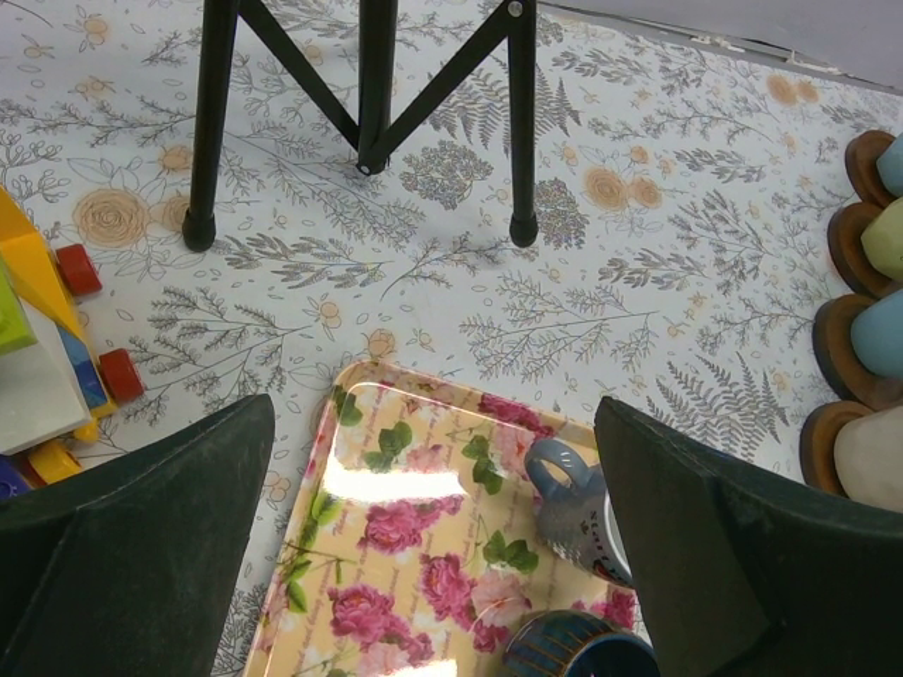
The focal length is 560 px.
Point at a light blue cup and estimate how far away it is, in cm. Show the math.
Pixel: (876, 334)
Edge pixels: (876, 302), (876, 374)
Size in the image = 374 − 302 = 72 px
True size ≈ 6.2 cm
Depth = focal length × true size / size in the image = 560 × 6.2 / 72 = 48.2 cm
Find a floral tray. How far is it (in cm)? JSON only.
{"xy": [415, 564], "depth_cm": 31.4}
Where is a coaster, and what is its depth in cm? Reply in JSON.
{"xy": [864, 151], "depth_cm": 57.6}
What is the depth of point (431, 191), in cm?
39.9
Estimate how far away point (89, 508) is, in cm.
7.4
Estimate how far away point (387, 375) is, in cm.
33.6
